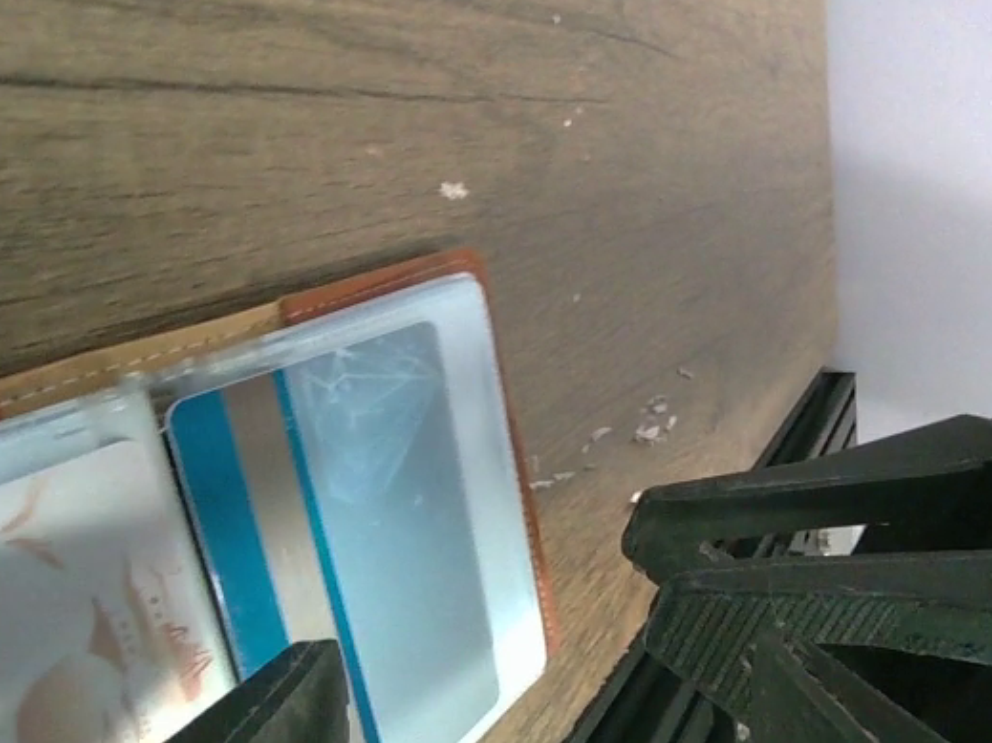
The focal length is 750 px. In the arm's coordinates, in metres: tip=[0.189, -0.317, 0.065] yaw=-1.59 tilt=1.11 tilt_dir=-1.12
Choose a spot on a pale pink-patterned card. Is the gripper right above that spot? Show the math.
Pale pink-patterned card: at (75, 650)
Spot straight below the gripper: (292, 629)
Offset right in the picture ≈ -0.033 m
Offset up in the picture ≈ 0.006 m (as if seen from straight overhead; perspective puts the point's pixel below the landing spot)
Picture right, in the arm's axes = (cos(yaw), sin(yaw)) = (cos(-1.59), sin(-1.59)) = (-0.019, -1.000)
Picture up, in the arm's axes = (-sin(yaw), cos(yaw)) = (1.000, -0.019)
Move = offset right × picture right + offset up × picture up = -0.033 × (-0.019, -1.000) + 0.006 × (1.000, -0.019) = (0.007, 0.033) m
Target = tip + move = (0.189, -0.317) + (0.007, 0.033) = (0.196, -0.284) m
Distance to move = √(0.007² + 0.033²) = 0.034 m
Lined up (within 0.02 m)? 0.034 ≥ 0.02, so no
